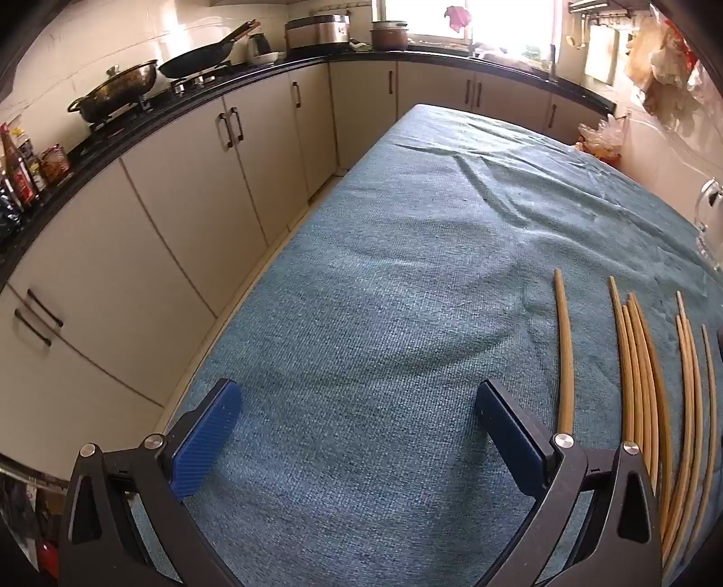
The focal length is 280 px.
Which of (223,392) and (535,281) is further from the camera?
(535,281)

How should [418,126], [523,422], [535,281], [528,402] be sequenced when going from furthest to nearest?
[418,126] > [535,281] > [528,402] > [523,422]

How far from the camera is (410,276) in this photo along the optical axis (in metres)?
0.13

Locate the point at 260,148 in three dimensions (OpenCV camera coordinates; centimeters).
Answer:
(-36.1, -55.8, 86.0)

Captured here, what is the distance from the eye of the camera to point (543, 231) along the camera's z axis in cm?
15.2

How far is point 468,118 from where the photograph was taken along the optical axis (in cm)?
30.6

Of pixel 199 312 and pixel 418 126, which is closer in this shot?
pixel 418 126

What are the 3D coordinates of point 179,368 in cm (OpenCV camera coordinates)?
(-60.0, 22.5, 77.1)

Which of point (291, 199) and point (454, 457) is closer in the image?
point (454, 457)

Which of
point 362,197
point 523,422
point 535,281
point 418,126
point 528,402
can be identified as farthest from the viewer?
point 418,126

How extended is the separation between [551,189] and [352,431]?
9.81 inches

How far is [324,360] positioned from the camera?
0.339ft

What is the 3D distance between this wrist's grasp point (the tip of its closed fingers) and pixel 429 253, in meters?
0.07

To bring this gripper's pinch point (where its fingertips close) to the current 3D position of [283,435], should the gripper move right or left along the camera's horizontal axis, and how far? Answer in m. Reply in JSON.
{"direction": "left", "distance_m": 0.026}

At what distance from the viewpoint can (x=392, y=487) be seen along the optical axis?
0.08 meters

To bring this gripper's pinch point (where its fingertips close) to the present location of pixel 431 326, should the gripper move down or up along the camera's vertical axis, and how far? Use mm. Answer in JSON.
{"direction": "up", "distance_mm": 24}

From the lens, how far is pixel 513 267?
132 millimetres

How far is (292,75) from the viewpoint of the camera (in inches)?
32.30

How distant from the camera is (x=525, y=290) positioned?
12.3cm

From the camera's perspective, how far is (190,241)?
0.71 metres

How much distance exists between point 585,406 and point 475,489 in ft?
0.21

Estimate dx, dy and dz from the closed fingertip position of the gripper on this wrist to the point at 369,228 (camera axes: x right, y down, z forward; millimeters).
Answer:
(6, -75, 19)

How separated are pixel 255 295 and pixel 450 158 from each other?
19.8cm

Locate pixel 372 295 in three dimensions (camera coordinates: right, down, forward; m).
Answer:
(0.006, -0.003, 0.122)

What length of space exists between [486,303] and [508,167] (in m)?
0.17

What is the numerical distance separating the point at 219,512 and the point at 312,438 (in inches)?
1.94

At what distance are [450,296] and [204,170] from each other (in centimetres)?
82.9
